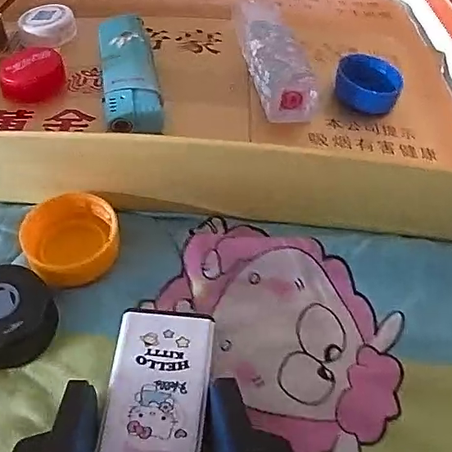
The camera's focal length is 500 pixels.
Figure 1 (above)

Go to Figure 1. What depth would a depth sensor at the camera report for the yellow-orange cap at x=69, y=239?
15.6 centimetres
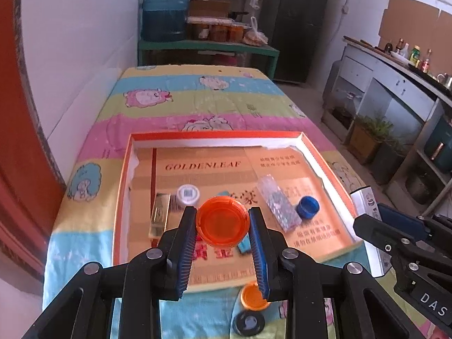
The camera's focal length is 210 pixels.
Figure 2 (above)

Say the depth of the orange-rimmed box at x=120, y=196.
22.0 centimetres
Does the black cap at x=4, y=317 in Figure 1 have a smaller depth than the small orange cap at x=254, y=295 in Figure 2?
Yes
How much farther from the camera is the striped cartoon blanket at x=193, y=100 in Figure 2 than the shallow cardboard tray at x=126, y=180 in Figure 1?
32.8 centimetres
